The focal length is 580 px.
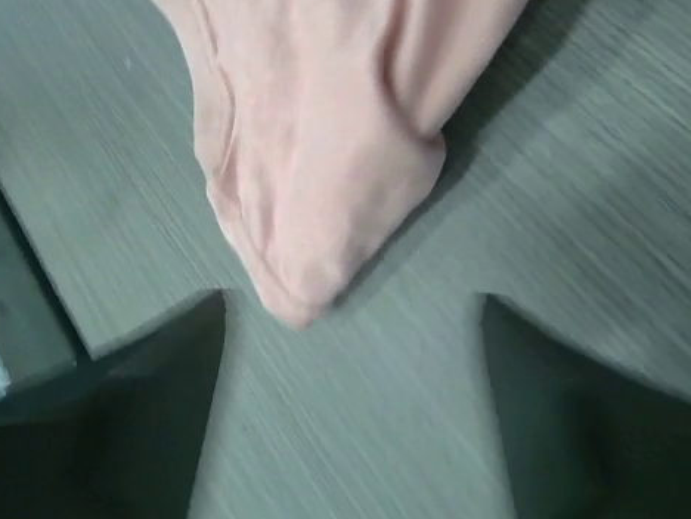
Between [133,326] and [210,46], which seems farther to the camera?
[133,326]

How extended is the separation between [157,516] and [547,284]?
0.451ft

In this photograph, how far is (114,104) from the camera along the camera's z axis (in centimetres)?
32.8

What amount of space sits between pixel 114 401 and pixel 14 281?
0.420 metres

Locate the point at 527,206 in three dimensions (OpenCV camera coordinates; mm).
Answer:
(60, -18, 189)

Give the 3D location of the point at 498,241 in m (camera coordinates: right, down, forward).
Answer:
(0.052, -0.006, 0.197)

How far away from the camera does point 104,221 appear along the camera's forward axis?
35.2 cm

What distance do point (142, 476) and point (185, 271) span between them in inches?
8.90

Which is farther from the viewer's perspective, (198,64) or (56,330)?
(56,330)

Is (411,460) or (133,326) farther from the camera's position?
(133,326)

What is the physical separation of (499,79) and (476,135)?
0.79 inches

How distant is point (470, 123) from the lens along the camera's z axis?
19.7 cm

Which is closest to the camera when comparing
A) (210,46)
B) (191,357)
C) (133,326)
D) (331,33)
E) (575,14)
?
(191,357)

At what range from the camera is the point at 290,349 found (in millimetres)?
269

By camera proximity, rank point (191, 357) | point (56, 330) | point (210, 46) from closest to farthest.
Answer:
point (191, 357) → point (210, 46) → point (56, 330)

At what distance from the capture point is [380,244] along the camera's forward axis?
227 millimetres

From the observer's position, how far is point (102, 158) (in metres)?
0.344

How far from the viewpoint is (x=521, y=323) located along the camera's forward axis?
0.119 metres

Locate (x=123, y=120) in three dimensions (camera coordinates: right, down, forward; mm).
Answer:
(-125, -78, 325)

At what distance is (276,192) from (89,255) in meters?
0.185

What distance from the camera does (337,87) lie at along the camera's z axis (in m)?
0.201

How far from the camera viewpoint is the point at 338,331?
24.8cm

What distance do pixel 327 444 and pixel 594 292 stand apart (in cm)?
14.0
